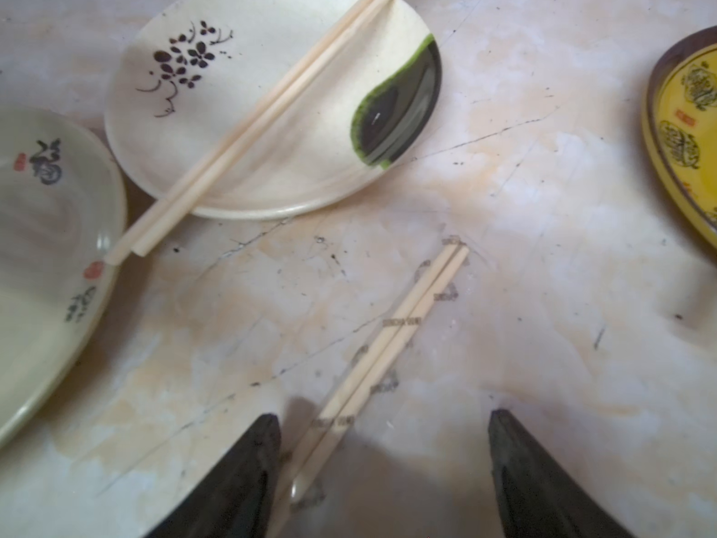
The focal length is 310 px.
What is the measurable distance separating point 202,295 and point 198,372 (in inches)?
1.09

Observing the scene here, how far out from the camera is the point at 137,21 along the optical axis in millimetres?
204

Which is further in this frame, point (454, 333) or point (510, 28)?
point (510, 28)

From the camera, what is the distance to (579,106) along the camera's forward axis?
5.88 inches

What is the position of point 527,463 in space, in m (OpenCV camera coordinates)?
(0.043, 0.046, 0.075)

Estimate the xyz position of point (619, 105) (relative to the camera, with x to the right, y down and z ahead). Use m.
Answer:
(0.136, -0.079, 0.148)

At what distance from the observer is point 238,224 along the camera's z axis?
0.14 meters

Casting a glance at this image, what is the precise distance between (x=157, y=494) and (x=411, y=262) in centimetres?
11.1

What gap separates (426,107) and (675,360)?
0.436ft

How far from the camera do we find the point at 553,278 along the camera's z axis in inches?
4.59

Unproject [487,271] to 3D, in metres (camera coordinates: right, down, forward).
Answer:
(0.052, 0.001, 0.120)

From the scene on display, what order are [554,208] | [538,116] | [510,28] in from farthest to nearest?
[510,28]
[538,116]
[554,208]

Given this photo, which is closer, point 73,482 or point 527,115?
point 73,482

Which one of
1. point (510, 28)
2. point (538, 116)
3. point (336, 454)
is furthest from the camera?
point (510, 28)

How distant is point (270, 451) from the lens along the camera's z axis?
3.84 inches

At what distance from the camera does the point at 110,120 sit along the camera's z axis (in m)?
0.15

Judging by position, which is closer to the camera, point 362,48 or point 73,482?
point 73,482

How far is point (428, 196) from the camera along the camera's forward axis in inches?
5.32

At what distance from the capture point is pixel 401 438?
0.330ft

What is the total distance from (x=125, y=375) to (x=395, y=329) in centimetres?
9.8

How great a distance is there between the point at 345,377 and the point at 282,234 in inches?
2.41

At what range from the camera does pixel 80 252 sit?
0.438 feet

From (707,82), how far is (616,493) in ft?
0.61
